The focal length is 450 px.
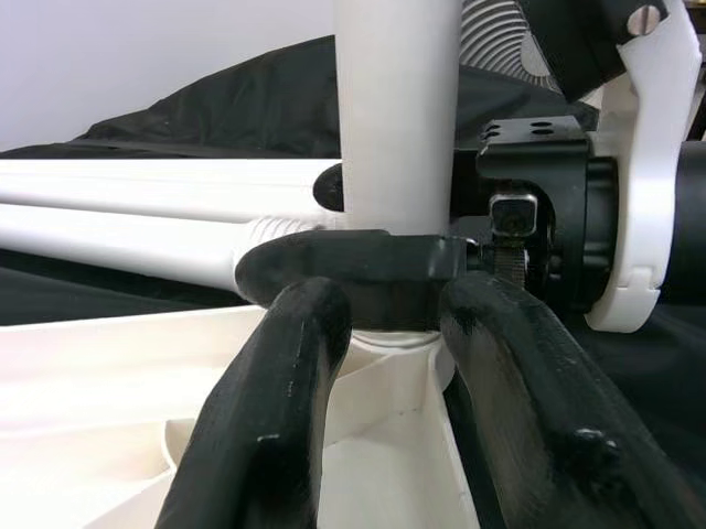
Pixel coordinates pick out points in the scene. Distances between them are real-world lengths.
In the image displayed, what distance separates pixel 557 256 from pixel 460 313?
4.7cm

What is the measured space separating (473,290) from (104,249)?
0.666 feet

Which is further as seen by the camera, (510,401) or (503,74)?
(503,74)

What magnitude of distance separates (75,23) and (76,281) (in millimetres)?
356

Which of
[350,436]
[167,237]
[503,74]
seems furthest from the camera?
[503,74]

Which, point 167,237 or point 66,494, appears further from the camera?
point 167,237

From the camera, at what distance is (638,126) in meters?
0.102

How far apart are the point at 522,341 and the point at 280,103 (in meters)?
0.424

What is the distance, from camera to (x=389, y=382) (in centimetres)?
15.8

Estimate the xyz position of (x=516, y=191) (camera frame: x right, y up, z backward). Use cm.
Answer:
(4.3, 2.0, -12.1)

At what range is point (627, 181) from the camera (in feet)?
0.353

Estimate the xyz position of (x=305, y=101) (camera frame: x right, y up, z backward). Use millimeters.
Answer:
(-50, 156, -434)

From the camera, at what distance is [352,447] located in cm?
15.4

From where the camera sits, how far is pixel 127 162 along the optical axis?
31.3 centimetres

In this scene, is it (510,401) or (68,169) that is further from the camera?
(68,169)

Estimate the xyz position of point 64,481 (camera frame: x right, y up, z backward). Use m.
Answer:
(-0.096, -0.071, -0.148)

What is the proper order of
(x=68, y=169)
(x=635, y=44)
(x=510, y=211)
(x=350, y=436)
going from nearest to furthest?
1. (x=635, y=44)
2. (x=510, y=211)
3. (x=350, y=436)
4. (x=68, y=169)

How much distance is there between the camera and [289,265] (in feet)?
0.492

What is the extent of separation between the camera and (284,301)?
8.6cm

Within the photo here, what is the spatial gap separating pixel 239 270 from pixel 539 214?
0.108 metres

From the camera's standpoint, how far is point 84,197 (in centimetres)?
27.8

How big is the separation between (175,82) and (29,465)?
51.9cm

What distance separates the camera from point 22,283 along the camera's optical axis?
23.1 cm
